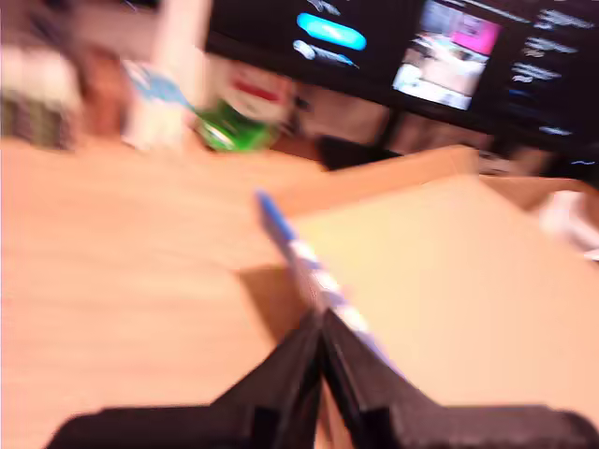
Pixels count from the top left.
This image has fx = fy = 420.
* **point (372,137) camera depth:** 65.0 centimetres
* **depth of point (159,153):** 45.6 centimetres
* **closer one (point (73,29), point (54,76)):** point (54,76)
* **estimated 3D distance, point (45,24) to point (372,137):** 43.7 centimetres
